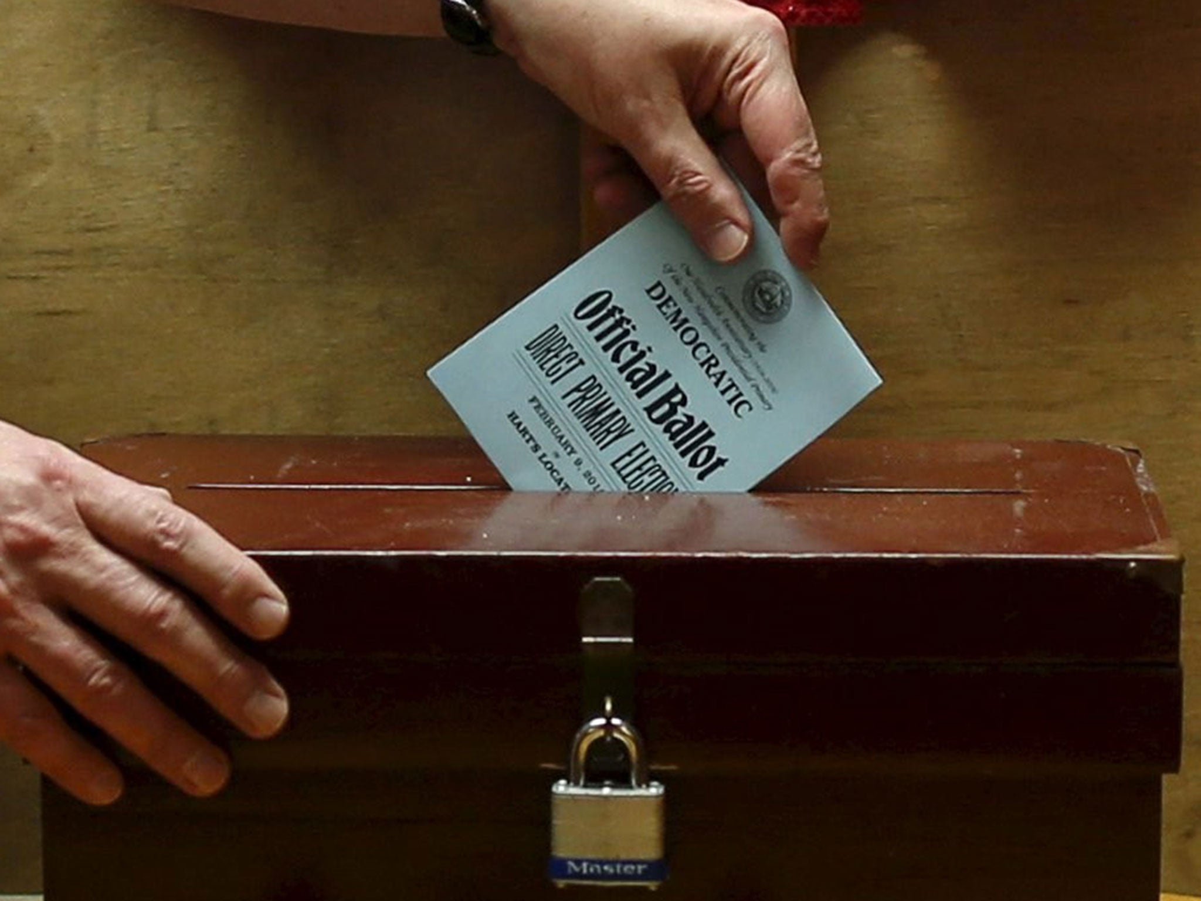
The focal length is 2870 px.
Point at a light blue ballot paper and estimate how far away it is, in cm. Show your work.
Position in the image: (656, 369)
Edge pixels: (443, 394), (854, 344)
Apparent span = sqrt((854 - 443)**2 + (394 - 344)**2) = 414 px
Physical span ~ 15.8 cm
Distance = focal length * physical span / apparent span = 2870 * 15.8 / 414 = 109.5 cm
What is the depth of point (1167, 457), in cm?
131.2
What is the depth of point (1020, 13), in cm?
127.7
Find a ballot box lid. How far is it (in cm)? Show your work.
Position in the image: (716, 603)
Edge pixels: (85, 452), (1179, 620)
Apparent span = sqrt((1179 - 85)**2 + (620 - 452)**2) = 1107 px
Physical span ~ 38.3 cm
Distance = focal length * physical span / apparent span = 2870 * 38.3 / 1107 = 99.3 cm
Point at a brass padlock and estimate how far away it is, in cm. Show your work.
Position in the image: (607, 817)
Edge pixels: (607, 711), (608, 884)
Apparent span = sqrt((608 - 607)**2 + (884 - 711)**2) = 173 px
Physical span ~ 6.0 cm
Distance = focal length * physical span / apparent span = 2870 * 6.0 / 173 = 99.5 cm
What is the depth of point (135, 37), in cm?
131.3
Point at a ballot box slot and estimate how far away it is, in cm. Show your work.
Position in the image: (499, 488)
Edge pixels: (187, 488), (1028, 494)
Apparent span = sqrt((1028 - 187)**2 + (494 - 488)**2) = 841 px
Physical span ~ 32.3 cm
Distance = focal length * physical span / apparent span = 2870 * 32.3 / 841 = 110.2 cm
